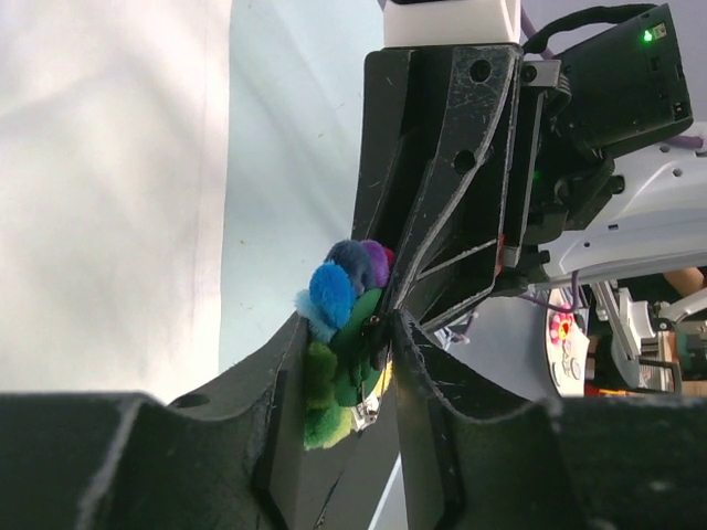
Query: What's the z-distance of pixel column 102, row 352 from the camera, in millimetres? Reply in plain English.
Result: Pixel column 102, row 352 has a depth from the camera of 258 millimetres.
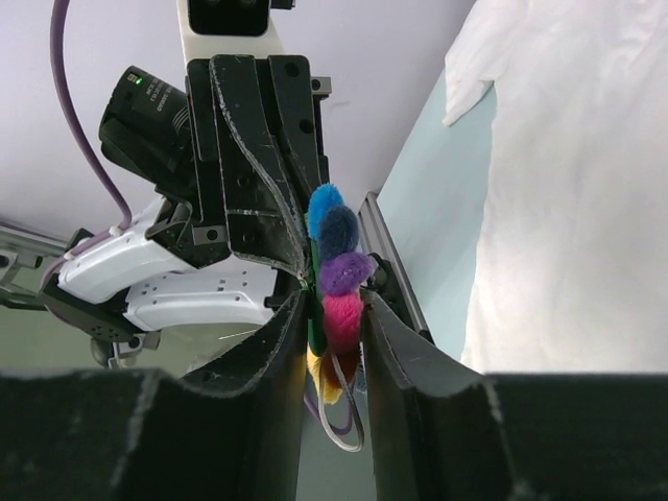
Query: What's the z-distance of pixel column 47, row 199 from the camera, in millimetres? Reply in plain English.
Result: Pixel column 47, row 199 has a depth from the camera of 702 millimetres.
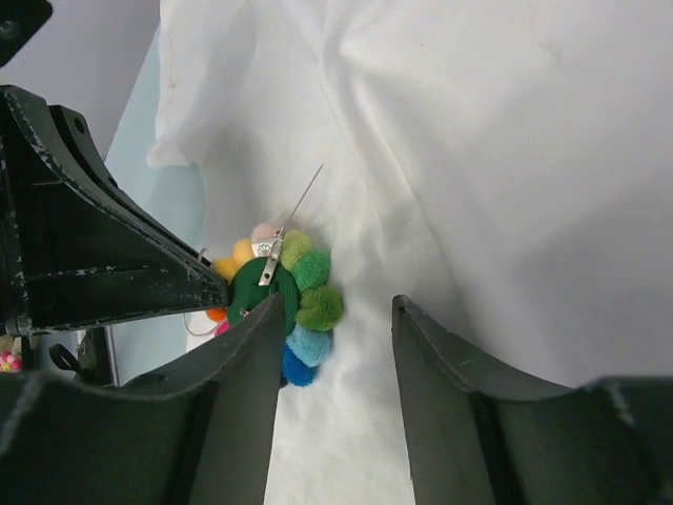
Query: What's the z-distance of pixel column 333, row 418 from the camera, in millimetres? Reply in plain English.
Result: Pixel column 333, row 418 has a depth from the camera of 171 millimetres.
